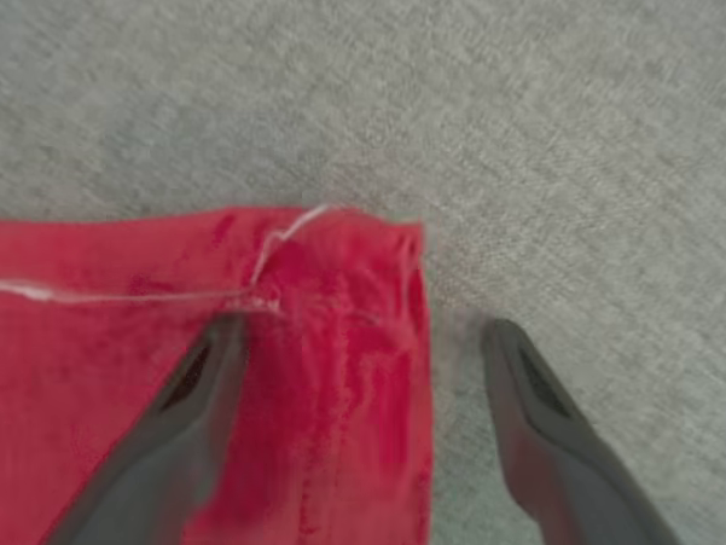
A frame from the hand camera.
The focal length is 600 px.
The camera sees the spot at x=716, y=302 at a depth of 4 inches.
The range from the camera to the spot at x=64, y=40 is 4 inches.
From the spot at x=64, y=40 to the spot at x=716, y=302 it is 5 inches.
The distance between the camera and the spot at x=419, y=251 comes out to 4 inches.
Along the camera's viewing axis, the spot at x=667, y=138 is 4 inches out.
